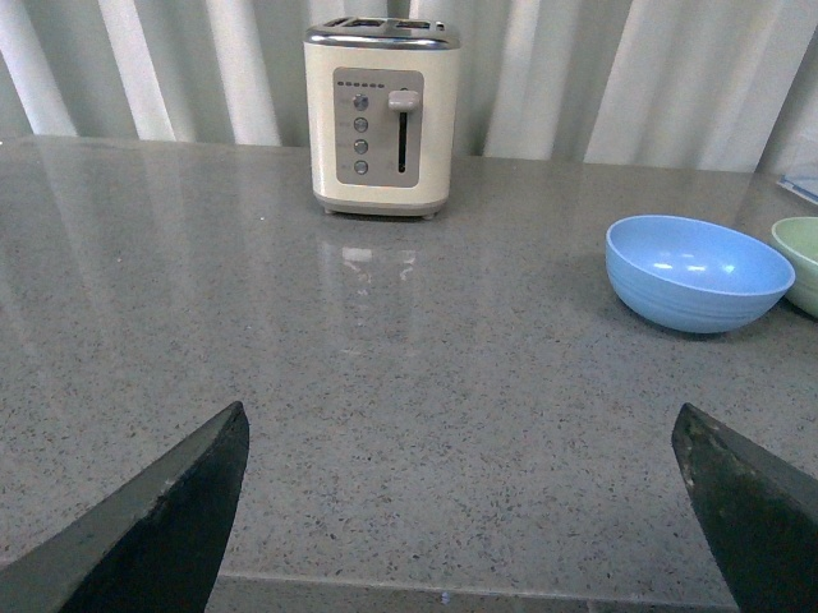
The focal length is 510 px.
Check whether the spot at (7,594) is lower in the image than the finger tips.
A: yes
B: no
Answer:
A
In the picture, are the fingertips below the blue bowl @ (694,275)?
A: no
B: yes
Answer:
B
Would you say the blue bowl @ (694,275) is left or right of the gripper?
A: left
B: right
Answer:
B
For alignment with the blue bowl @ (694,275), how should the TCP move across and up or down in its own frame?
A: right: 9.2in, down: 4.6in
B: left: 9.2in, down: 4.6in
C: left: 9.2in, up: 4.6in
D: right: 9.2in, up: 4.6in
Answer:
A
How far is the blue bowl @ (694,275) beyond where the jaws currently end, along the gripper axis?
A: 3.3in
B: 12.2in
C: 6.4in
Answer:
B
